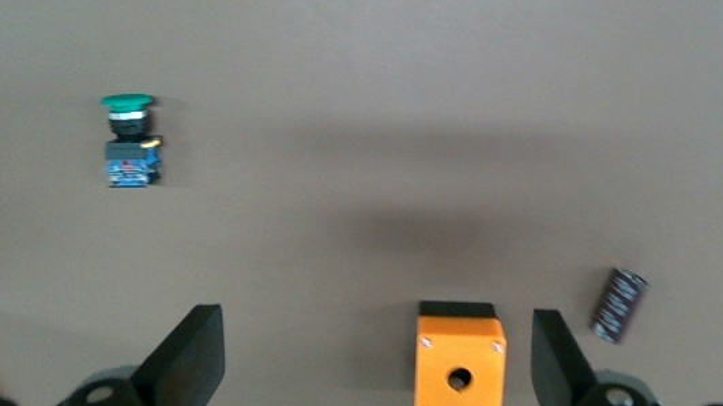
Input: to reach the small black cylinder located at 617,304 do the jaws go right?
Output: yes
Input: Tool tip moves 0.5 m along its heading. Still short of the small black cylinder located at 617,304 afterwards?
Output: no
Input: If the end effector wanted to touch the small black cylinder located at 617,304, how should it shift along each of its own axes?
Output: 0.193 m to the right, 0.132 m down, 0.292 m forward
